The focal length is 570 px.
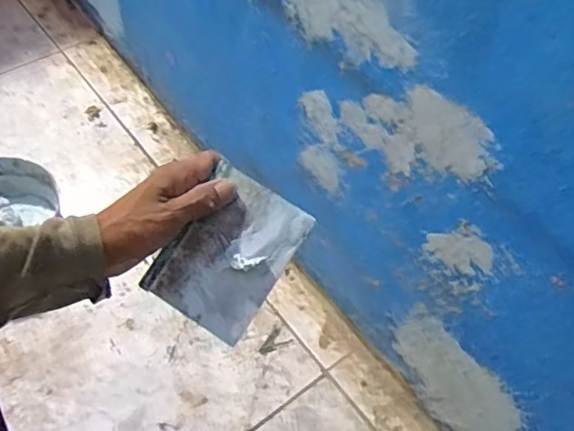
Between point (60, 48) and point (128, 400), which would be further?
point (60, 48)

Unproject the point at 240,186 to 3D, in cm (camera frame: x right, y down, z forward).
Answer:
(-3.7, -2.3, 46.1)

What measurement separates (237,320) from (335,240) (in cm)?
32.3

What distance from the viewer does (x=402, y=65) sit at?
1.597 feet

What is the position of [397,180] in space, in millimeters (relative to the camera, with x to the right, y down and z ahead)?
(110, -35, 566)

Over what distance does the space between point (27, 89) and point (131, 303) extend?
1.653 ft

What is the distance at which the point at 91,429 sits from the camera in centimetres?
71.4

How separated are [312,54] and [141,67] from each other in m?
0.569

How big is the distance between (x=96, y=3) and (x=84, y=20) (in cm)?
9.4

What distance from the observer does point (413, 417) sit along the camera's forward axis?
2.481 feet

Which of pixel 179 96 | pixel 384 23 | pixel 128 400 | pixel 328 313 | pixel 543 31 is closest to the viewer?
pixel 543 31

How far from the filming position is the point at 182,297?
0.450 metres

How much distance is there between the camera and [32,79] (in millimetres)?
1080

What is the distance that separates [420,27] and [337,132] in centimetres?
18.4

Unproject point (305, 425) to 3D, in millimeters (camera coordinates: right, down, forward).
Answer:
(24, 269, 734)

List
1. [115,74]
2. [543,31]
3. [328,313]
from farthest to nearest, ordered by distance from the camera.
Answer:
[115,74]
[328,313]
[543,31]

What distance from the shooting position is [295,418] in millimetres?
737

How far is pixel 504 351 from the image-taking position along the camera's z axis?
559 millimetres

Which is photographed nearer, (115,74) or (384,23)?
(384,23)

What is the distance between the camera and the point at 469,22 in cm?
41.2

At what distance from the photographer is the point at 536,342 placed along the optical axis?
518 millimetres

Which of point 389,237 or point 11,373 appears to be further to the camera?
point 11,373

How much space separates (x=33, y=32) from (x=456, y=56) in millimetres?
1030
